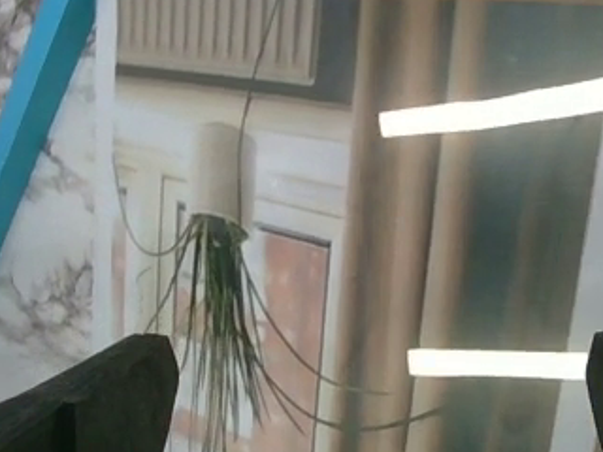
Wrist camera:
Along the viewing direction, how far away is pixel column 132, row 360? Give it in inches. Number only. 5.2
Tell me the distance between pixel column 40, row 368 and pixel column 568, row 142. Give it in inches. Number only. 15.1
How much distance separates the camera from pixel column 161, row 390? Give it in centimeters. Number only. 14.6
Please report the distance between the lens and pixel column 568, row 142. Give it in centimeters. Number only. 25.5
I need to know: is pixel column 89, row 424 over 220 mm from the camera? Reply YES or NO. NO
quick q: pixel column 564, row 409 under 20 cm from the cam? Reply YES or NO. NO
